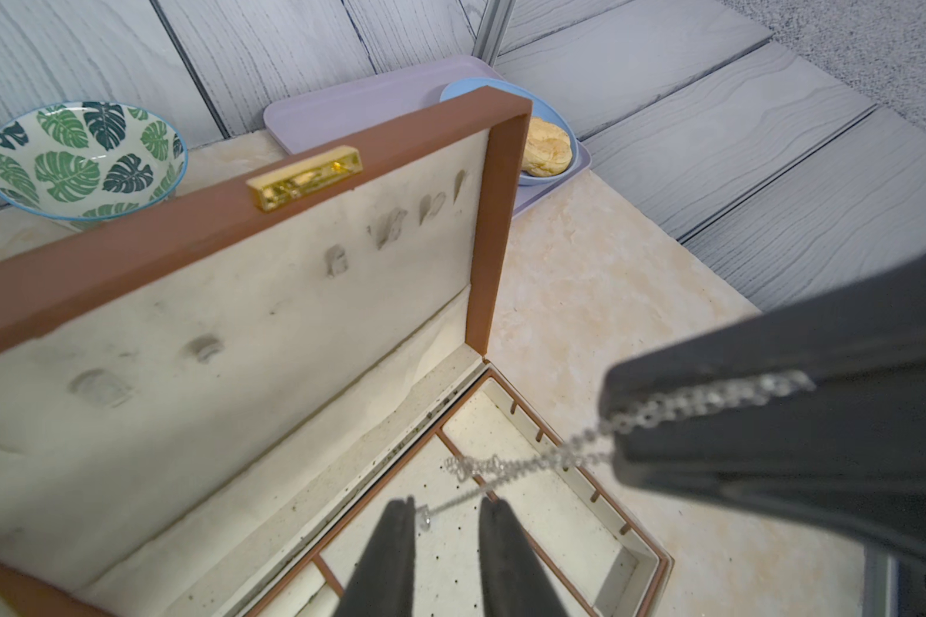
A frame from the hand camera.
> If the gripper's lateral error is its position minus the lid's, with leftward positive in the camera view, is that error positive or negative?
negative
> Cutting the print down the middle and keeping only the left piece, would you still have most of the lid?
yes
